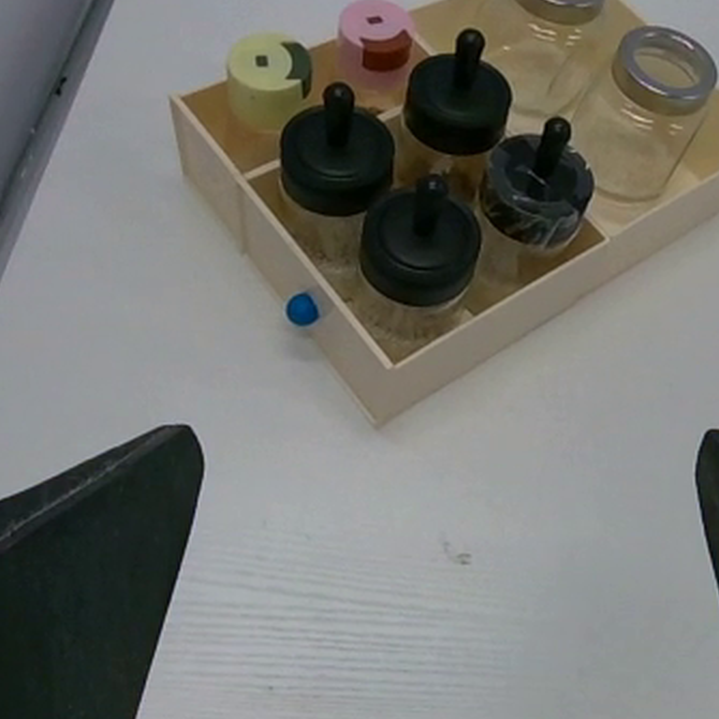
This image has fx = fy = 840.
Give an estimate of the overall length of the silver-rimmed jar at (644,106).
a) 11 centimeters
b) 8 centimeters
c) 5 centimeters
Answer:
a
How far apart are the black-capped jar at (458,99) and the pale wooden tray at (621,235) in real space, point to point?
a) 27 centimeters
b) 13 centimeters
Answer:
b
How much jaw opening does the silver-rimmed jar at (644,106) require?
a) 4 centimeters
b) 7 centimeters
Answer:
b
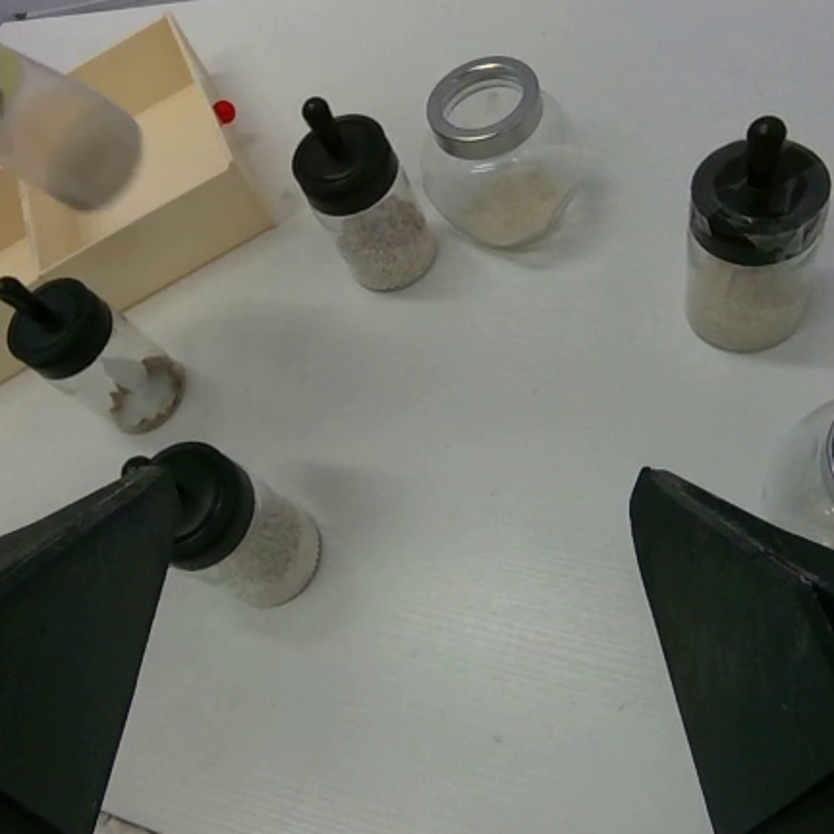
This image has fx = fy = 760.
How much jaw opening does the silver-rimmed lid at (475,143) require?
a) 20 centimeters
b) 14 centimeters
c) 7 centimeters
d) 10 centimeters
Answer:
c
